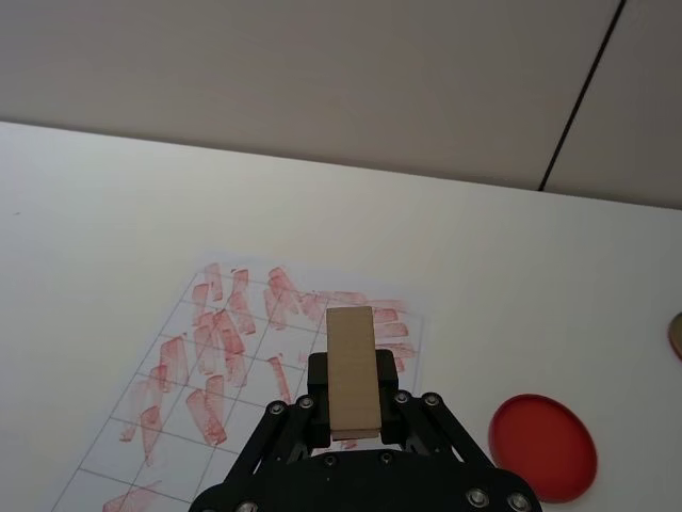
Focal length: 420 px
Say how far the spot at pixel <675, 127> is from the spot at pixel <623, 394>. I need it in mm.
217

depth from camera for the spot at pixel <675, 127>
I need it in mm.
334

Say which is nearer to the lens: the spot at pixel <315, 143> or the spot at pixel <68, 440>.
spot at pixel <68, 440>

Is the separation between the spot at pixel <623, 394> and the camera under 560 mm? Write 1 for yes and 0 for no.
1

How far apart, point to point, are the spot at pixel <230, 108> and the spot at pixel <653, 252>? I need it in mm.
410

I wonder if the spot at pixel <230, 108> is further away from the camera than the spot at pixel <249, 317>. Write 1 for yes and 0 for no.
1

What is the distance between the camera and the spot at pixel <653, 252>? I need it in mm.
359

